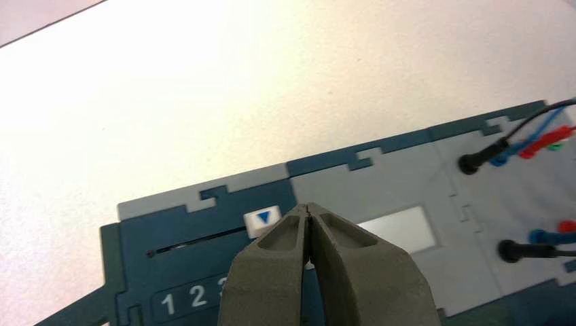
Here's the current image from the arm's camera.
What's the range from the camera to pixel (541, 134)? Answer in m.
0.188m

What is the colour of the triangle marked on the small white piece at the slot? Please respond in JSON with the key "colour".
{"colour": "blue"}

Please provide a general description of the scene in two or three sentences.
A panel with dark blue and grey sections rests on a pale surface, and it carries a slot with a white slider marked with a blue triangle. Black, red and blue plugs are visible on the right side of the panel. Two dark gripper fingers extend into view from the bottom of the image.

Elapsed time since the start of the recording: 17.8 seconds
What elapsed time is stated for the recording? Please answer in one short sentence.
The stated elapsed time is 17.8 seconds.

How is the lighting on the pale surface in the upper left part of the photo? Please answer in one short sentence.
The surface there is very brightly lit and appears overexposed.

